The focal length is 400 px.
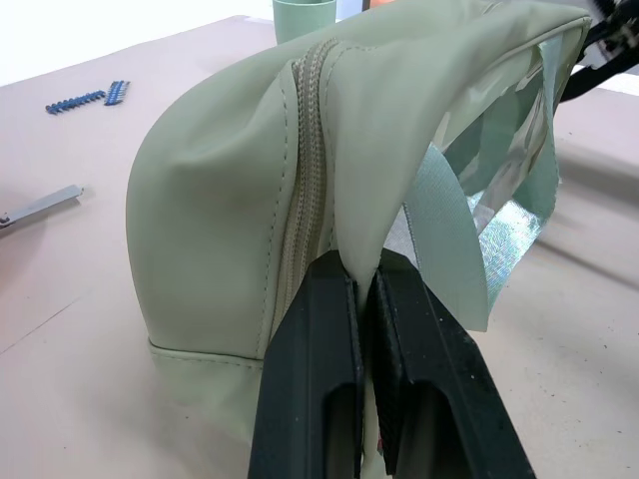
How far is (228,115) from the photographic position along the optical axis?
0.102 m

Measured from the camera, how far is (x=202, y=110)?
0.336 ft

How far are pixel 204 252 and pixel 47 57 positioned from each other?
589 mm

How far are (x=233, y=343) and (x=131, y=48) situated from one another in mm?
655

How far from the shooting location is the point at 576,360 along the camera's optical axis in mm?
209

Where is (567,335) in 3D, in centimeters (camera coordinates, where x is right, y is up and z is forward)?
(13.9, -5.5, 22.1)

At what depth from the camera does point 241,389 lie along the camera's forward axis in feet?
0.413

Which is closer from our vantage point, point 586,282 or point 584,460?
point 584,460

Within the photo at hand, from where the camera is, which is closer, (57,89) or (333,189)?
(333,189)

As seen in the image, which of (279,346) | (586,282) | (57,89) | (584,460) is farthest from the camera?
(57,89)

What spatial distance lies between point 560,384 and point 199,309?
0.613 feet

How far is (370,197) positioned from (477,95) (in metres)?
0.068

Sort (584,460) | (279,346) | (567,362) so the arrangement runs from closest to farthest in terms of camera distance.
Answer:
(279,346)
(584,460)
(567,362)

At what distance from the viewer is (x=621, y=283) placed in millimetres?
252

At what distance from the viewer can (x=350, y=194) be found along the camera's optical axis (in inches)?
3.30

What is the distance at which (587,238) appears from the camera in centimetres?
28.5

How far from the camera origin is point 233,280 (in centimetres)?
11.1

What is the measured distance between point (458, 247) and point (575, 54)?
0.386 ft

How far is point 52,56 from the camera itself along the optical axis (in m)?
0.531

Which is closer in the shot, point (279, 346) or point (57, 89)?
point (279, 346)

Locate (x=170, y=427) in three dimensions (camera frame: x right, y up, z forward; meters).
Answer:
(-0.069, -0.088, 0.181)

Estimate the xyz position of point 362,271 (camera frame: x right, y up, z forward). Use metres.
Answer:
(0.009, -0.007, 0.081)
